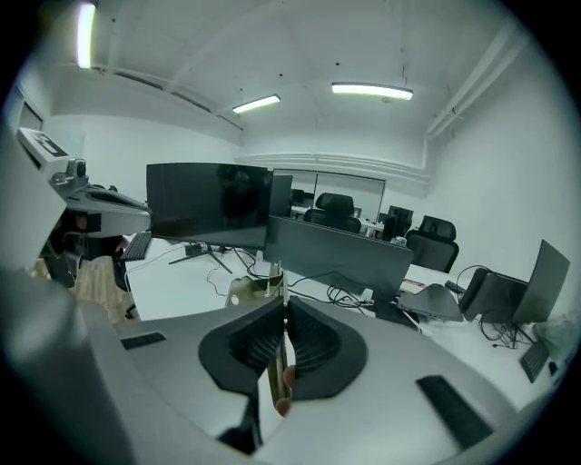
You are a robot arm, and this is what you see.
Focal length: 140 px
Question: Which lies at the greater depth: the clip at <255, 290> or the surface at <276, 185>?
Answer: The surface at <276, 185>

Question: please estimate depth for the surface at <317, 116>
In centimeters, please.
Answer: About 285.9 cm

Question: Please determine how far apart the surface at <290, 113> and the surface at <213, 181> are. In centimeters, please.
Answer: About 394.8 cm

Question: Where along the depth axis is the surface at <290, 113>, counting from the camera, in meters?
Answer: About 3.081 m

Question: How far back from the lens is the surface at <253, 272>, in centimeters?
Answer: About 62.1 cm

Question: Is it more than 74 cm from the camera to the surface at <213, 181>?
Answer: No

